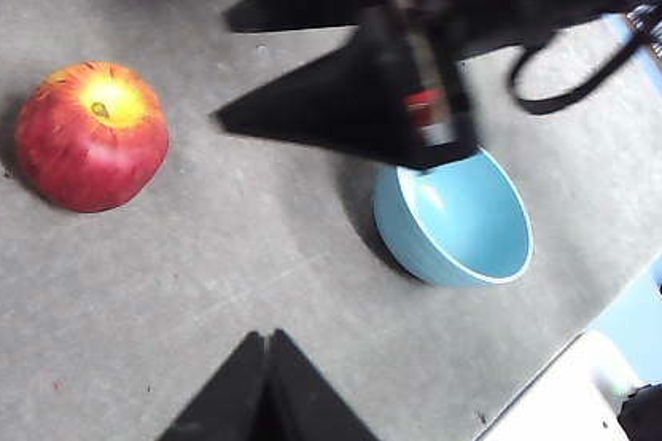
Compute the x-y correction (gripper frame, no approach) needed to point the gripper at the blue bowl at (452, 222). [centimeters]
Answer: right by 13.6; down by 15.1
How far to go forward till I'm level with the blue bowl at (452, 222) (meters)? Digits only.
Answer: 0.389
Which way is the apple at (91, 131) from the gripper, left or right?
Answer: left
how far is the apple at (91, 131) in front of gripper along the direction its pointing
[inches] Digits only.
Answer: 8.7
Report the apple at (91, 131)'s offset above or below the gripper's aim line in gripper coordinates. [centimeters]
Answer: down by 2.8
